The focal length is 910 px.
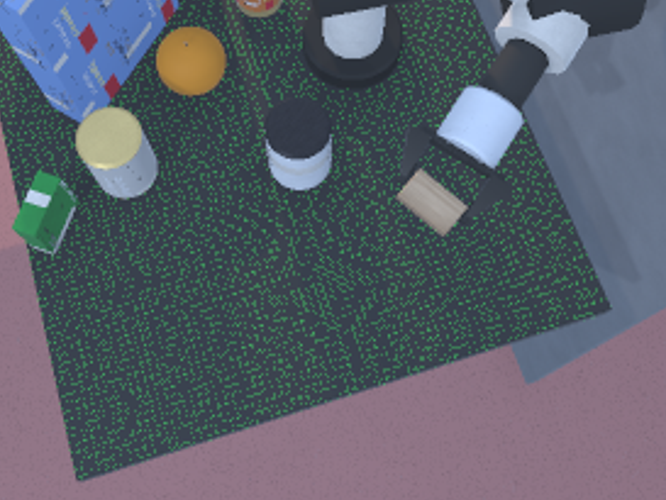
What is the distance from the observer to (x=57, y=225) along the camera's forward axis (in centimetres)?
102.5

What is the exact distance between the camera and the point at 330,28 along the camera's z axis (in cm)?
103.4

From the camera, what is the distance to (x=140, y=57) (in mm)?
1112

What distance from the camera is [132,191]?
1047 millimetres

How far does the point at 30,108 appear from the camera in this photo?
3.602 feet

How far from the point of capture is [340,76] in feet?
3.54

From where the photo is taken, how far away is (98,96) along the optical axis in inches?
41.90

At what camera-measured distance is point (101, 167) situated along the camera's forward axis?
3.167ft

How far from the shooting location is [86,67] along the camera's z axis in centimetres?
99.7
